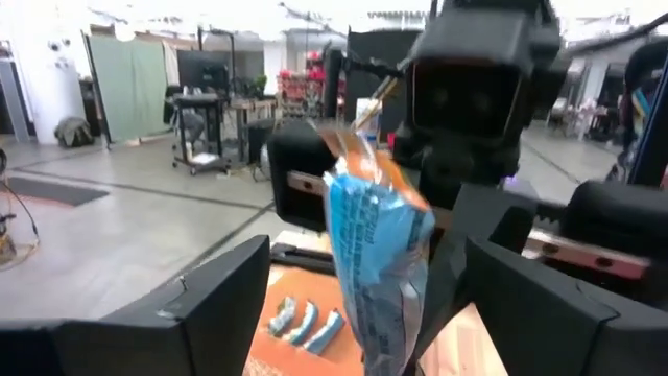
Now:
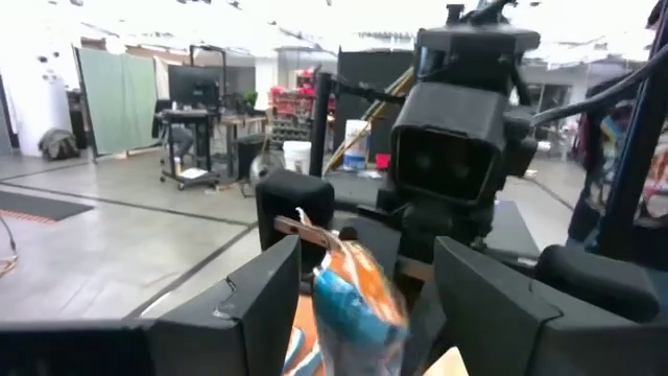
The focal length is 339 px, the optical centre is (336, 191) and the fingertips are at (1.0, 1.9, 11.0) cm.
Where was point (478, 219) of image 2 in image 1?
[503, 159]
